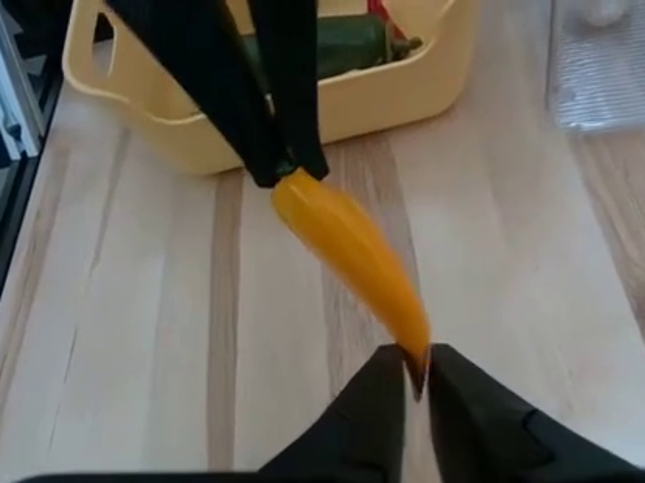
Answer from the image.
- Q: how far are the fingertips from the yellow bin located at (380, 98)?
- 18 cm
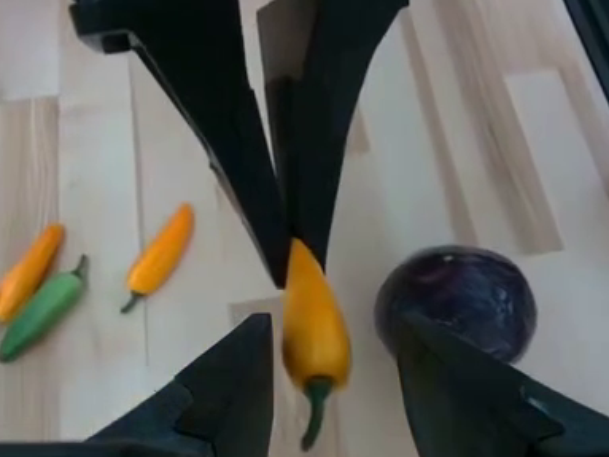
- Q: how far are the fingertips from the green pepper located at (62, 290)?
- 19 cm
